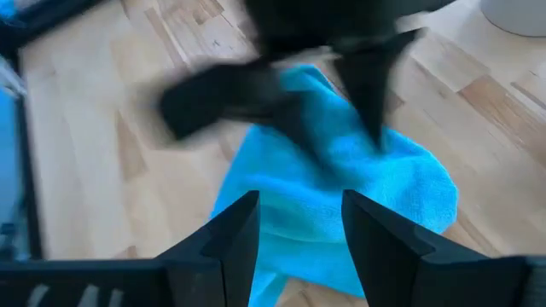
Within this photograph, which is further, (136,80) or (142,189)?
(136,80)

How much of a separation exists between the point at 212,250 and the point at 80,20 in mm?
577

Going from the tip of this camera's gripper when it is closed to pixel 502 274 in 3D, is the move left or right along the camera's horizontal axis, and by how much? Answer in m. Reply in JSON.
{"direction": "right", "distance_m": 0.022}

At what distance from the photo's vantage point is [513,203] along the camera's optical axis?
0.740ft

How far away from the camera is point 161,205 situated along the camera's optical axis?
0.947ft

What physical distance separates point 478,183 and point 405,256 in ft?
0.75

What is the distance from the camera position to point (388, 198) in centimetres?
23.0

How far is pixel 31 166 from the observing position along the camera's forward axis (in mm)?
348

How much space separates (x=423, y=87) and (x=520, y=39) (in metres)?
0.12

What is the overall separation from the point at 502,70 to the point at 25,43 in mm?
688

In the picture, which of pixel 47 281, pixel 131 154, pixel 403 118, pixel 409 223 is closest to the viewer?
pixel 47 281

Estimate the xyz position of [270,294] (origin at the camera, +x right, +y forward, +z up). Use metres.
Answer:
(-0.005, 0.231, -0.118)

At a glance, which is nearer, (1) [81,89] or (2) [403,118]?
(2) [403,118]

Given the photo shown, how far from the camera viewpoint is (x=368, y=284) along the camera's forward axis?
8.3 cm

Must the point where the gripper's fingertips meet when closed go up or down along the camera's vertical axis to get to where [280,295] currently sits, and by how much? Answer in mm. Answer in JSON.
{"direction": "down", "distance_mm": 100}

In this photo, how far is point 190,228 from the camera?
271 mm

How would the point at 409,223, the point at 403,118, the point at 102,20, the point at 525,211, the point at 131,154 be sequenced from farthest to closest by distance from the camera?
the point at 102,20
the point at 131,154
the point at 403,118
the point at 525,211
the point at 409,223

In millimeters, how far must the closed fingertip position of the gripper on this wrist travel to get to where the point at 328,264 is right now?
142

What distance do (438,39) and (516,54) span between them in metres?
0.07

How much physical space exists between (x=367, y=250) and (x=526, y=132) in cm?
26.4

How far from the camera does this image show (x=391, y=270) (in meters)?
0.07

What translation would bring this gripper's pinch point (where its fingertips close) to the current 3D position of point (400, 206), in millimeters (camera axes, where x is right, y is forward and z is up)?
(94, 120, -25)

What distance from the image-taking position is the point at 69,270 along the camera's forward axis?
0.113ft

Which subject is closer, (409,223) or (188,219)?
(409,223)

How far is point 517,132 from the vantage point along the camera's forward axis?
9.80 inches

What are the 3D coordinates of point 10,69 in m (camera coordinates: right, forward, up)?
(-0.404, 0.417, 0.130)

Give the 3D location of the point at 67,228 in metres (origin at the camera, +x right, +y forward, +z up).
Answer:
(-0.228, 0.300, -0.081)
